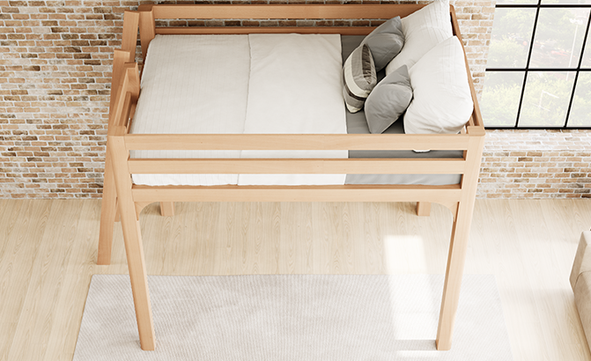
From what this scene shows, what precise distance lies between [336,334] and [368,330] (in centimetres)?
19

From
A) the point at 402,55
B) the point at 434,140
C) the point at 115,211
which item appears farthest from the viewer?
the point at 115,211

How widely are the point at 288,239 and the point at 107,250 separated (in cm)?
114

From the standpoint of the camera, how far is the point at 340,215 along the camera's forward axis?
157 inches

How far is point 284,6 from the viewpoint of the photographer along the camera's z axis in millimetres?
3465

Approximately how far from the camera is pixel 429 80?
2738mm

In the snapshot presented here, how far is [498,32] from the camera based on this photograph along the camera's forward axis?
4527 mm

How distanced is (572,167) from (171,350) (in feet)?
9.48

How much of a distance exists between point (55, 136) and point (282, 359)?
7.04ft

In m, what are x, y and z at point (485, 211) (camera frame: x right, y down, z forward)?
(1.32, 0.22, 4.05)

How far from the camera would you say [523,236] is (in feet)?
12.7

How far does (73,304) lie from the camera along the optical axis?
3.42 meters

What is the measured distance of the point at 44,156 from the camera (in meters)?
4.01

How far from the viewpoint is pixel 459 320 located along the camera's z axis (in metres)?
3.34

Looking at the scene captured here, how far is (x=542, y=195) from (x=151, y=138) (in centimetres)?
288

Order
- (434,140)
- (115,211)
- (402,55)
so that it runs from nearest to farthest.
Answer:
(434,140)
(402,55)
(115,211)

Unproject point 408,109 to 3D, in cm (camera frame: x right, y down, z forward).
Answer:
(54, -34, 277)

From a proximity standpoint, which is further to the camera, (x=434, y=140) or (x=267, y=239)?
(x=267, y=239)

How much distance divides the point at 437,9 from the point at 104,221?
232cm

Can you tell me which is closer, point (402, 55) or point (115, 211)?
point (402, 55)

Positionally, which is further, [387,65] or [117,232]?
[117,232]

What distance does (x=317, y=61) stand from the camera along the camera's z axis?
10.7ft

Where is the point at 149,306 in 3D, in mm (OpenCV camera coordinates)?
(-766, 662, 3050)
